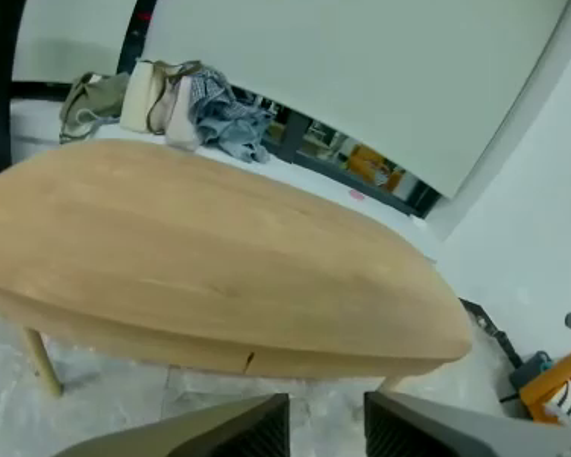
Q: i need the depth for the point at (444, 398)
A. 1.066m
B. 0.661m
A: B
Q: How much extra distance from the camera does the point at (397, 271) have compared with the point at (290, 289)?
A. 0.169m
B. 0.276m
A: A
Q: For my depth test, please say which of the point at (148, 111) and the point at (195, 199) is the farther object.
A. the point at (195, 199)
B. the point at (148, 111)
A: B
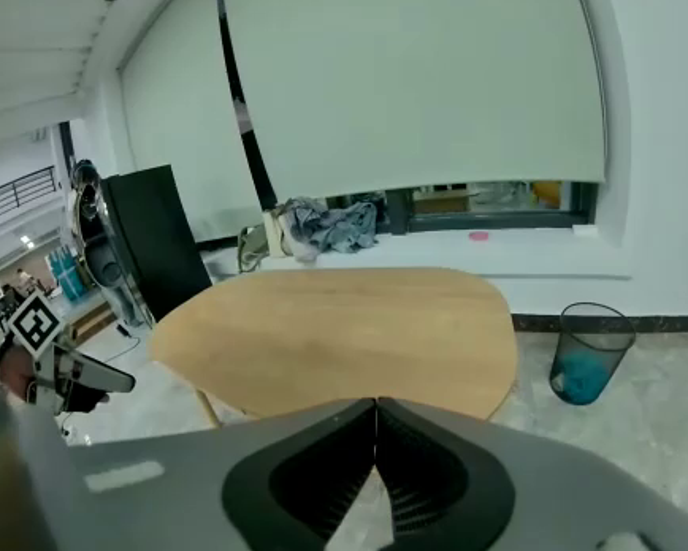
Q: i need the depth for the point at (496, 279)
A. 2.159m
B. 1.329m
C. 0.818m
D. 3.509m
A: C
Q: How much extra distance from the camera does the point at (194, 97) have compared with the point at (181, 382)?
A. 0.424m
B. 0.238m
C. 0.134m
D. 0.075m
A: B
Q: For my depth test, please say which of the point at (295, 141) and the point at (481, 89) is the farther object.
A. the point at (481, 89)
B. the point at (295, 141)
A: B
